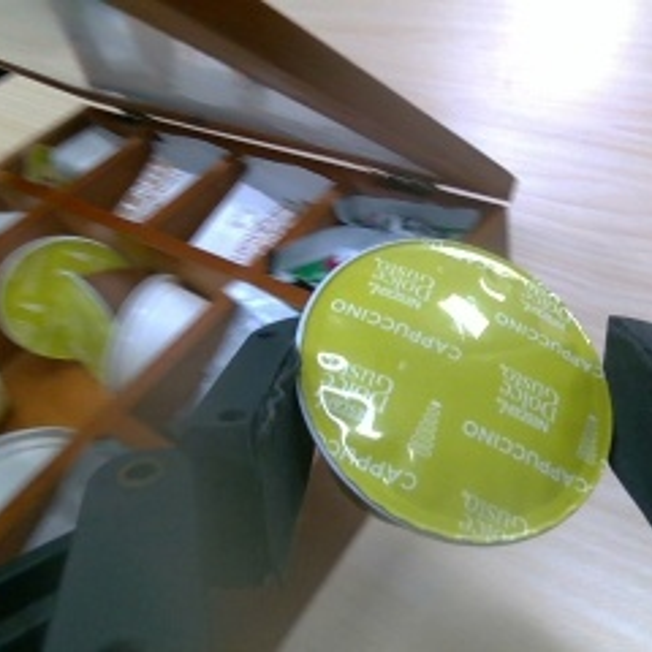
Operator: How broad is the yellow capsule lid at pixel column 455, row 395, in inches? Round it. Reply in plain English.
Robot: The yellow capsule lid at pixel column 455, row 395: about 2 inches.
